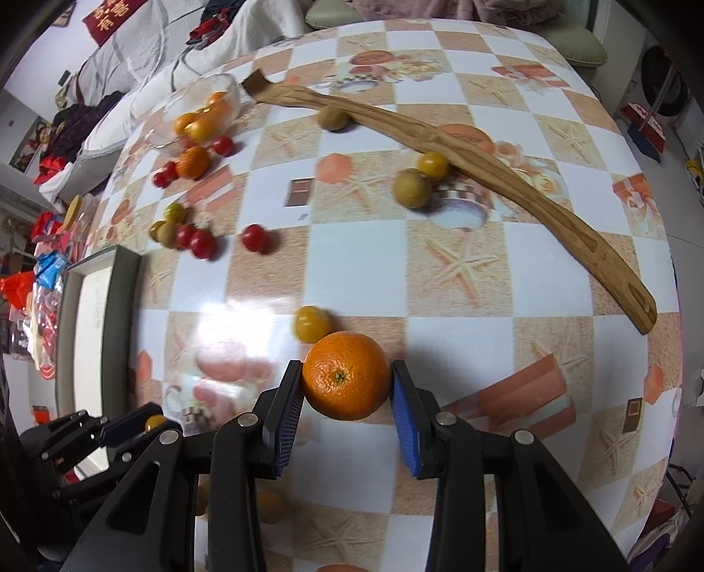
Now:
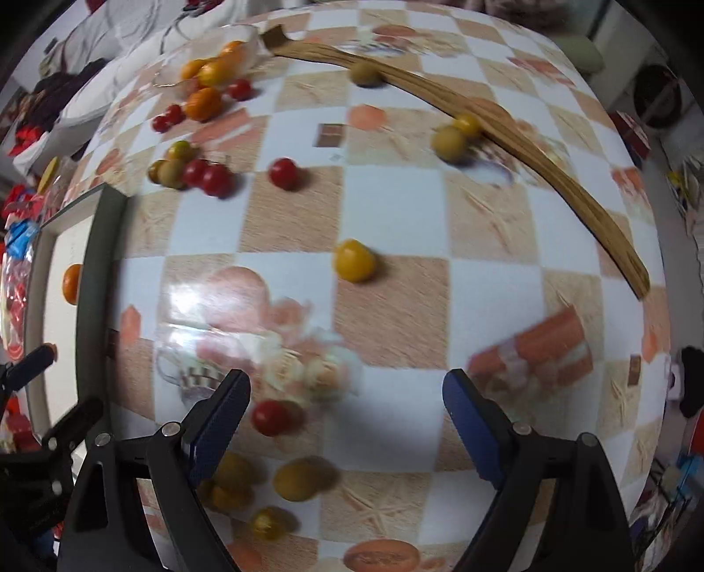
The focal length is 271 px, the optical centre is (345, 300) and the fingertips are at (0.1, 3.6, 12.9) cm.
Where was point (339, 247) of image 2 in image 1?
[298, 314]
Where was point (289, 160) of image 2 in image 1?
[259, 226]
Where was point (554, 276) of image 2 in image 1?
[530, 325]
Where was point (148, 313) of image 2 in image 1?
[157, 358]
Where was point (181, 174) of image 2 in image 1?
[174, 238]
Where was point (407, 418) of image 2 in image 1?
[364, 464]
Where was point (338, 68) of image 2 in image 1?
[311, 112]
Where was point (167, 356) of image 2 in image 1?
[172, 396]
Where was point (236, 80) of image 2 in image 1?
[219, 136]
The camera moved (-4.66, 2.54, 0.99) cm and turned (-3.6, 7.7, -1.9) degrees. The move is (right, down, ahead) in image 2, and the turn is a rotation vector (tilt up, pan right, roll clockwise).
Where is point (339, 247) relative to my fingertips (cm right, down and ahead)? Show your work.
In image 1: (298, 314)
Lens distortion: small
Corrected for the turn = (298, 314) rotated by (3.6, -7.7, 1.9) degrees = (259, 295)
Shift in x = 259 − 339 = -80 px
Pixels from centre = 259 − 345 = -86 px
Depth = (focal length × move right − pixels from centre × move ahead) ÷ shift = (271 × (-4.66) − (-86) × 0.99) ÷ (-80) = (-1262.86 − (-85.14)) ÷ (-80) = -1177.72 ÷ (-80) = 14.7 cm
Right of the camera = (x − centre x) × depth ÷ focal length = (339 − 345) × 14.7 ÷ 271 = -0.3 cm
Down from the camera = (y − centre y) × depth ÷ focal length = (247 − 300) × 14.7 ÷ 271 = -2.9 cm
Offset = (right, down, depth) − fingertips = (-0.3, -2.9, 14.7) − (0.1, 3.6, 12.9) = (-0.4, -6.5, 1.8) cm
Is that point where the fingertips would close? no
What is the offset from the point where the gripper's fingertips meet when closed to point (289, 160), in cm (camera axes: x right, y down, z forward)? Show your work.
In image 1: (259, 226)
Lens distortion: large, but it mostly cancels out here
Corrected for the turn = (259, 226) rotated by (3.6, -7.7, 1.9) degrees = (218, 199)
Shift in x = 218 − 289 = -71 px
Pixels from centre = 218 − 345 = -127 px
Depth = (focal length × move right − pixels from centre × move ahead) ÷ shift = (271 × (-4.66) − (-127) × 0.99) ÷ (-71) = (-1262.86 − (-125.73)) ÷ (-71) = -1137.13 ÷ (-71) = 16.0 cm
Right of the camera ≈ -3.7 cm
Down from the camera ≈ -9.3 cm
Offset = (right, down, depth) − fingertips = (-3.7, -9.3, 16.0) − (0.1, 3.6, 12.9) = (-3.8, -12.9, 3.1) cm
Is that point where the fingertips would close? no
